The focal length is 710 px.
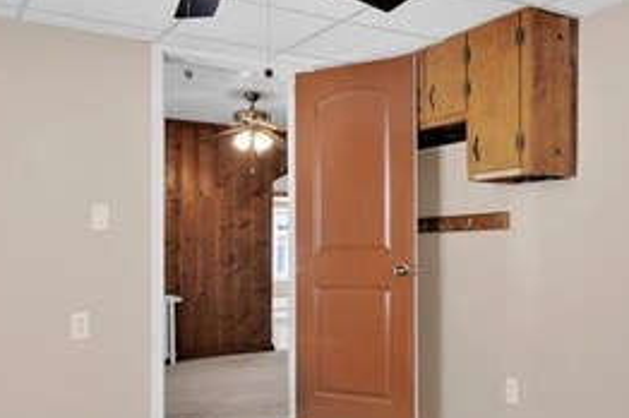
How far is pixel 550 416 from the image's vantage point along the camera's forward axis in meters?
3.36

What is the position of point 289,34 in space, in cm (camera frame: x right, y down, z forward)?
(-11, -86, 371)

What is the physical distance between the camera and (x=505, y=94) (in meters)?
3.42

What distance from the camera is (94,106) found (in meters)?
3.74

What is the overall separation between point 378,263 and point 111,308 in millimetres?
1451

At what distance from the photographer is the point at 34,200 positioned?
3.57 meters

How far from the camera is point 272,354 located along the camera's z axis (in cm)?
738

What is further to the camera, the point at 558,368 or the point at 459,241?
the point at 459,241

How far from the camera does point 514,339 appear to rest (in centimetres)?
363

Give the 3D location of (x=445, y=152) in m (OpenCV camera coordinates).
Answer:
(0.79, -0.32, 4.18)

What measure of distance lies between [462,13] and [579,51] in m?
0.59

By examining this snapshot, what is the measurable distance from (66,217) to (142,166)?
0.46 metres

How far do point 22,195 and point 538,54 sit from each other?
2.51m

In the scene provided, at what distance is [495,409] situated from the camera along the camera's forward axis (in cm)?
372

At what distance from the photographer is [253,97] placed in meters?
6.12

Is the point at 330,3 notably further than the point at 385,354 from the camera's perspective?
No

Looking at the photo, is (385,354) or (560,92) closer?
(560,92)

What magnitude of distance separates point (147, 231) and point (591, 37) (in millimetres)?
2416

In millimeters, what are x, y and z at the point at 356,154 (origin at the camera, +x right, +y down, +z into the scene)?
(265, -302, 4175)

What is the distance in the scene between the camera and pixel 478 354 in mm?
3870

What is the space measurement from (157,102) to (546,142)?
2.02 meters
